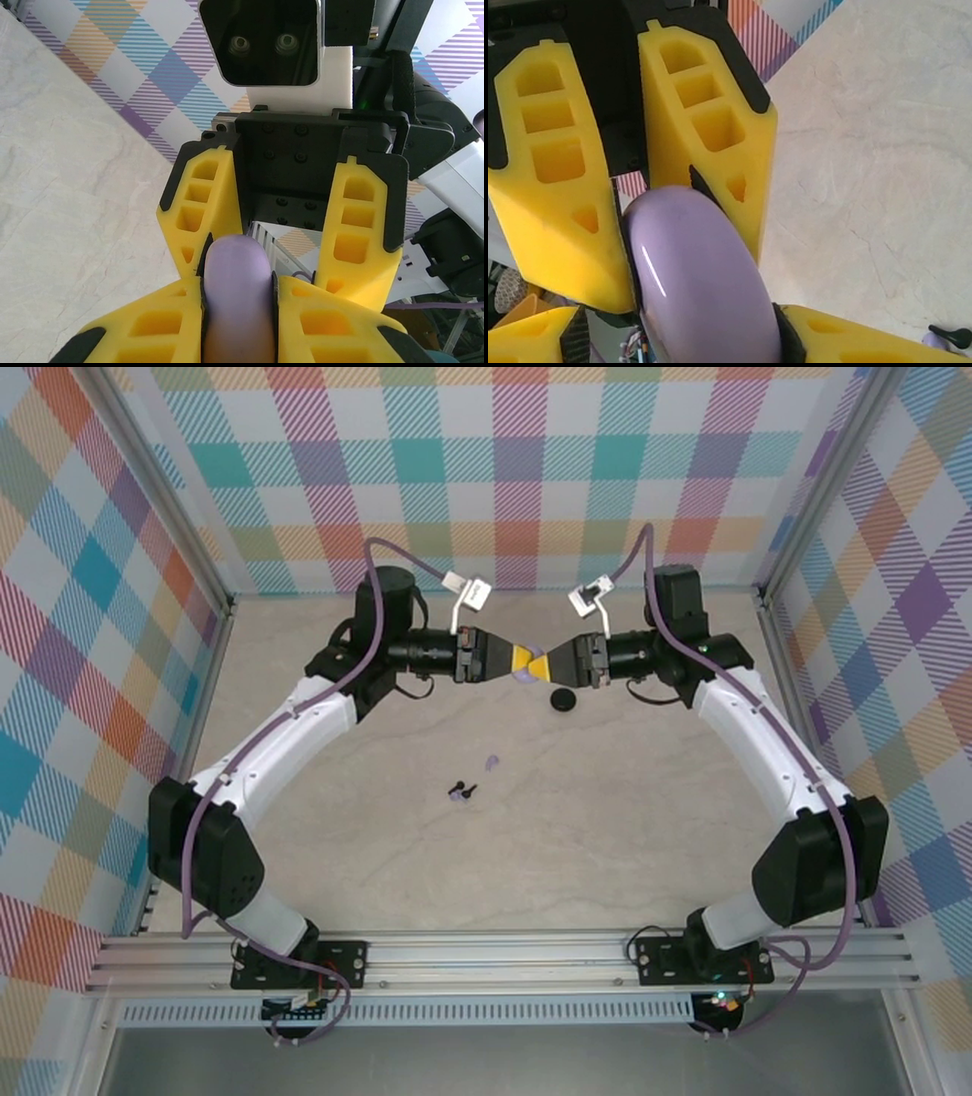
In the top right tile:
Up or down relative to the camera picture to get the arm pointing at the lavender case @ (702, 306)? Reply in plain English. In the wrist camera frame, the gripper points at the lavender case @ (702, 306) by going up.
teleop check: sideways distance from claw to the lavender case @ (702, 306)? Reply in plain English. The TCP must translate sideways to align with the lavender case @ (702, 306), by 0.4 centimetres right.
